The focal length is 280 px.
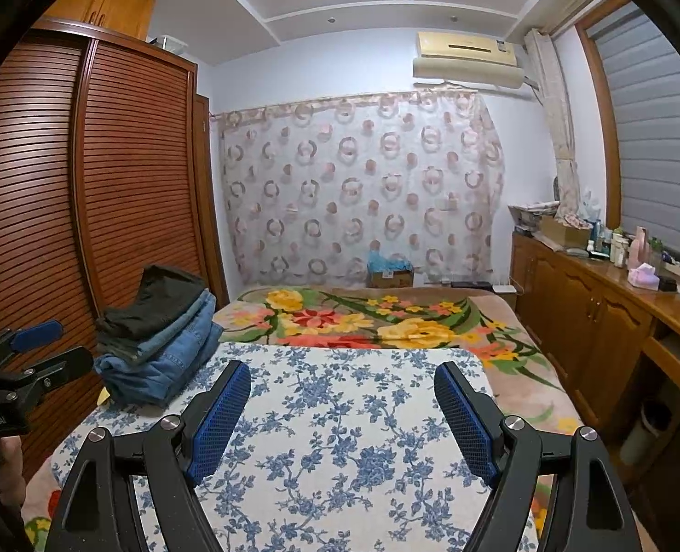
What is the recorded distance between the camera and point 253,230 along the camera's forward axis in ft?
7.637

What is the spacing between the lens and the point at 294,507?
222 millimetres

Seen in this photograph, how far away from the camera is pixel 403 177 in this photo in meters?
2.026

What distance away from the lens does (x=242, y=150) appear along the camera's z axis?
2.159 m

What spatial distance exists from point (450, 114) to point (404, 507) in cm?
228.8

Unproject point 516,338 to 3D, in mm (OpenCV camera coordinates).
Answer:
(676, 231, 946)

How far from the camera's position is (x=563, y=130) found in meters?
1.388

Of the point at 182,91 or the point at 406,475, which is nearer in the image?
the point at 406,475

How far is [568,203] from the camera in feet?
4.875

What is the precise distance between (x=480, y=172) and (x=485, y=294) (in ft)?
3.284

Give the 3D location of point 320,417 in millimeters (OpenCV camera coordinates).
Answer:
(-26, 189, 358)

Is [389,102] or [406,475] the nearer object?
[406,475]

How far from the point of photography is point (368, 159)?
2.036 meters

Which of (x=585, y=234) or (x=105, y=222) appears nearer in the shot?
(x=105, y=222)

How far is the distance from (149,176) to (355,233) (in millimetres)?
1518

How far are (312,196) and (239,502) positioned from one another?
213.1 centimetres

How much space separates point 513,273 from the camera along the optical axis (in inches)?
77.17

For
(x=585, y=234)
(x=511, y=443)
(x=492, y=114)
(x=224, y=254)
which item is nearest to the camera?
(x=511, y=443)

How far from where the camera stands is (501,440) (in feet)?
0.237

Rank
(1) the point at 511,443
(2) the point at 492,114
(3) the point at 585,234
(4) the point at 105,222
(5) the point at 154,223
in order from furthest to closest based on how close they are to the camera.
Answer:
(2) the point at 492,114 → (3) the point at 585,234 → (5) the point at 154,223 → (4) the point at 105,222 → (1) the point at 511,443

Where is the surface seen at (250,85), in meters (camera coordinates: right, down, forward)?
(-0.756, -1.637, 2.006)

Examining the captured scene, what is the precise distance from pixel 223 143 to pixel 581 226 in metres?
2.708

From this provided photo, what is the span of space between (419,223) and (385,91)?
105.8 cm
